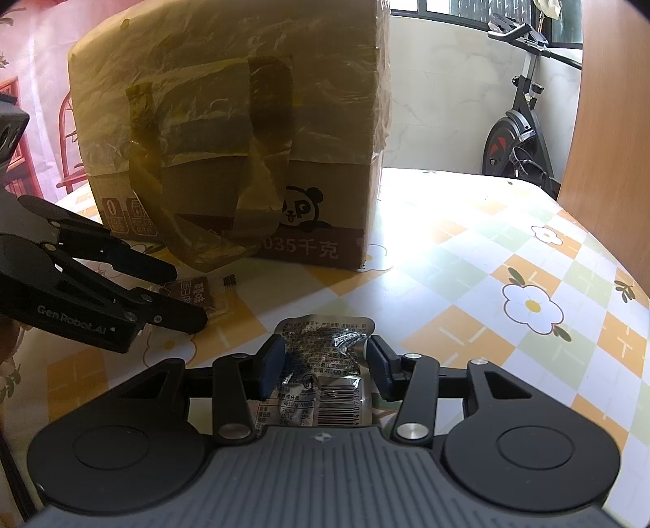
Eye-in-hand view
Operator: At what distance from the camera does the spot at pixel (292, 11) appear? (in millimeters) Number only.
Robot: 127
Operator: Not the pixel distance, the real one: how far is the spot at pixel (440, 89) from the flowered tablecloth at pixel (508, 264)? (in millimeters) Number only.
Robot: 1491
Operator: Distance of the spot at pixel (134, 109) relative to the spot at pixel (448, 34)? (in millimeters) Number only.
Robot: 1639
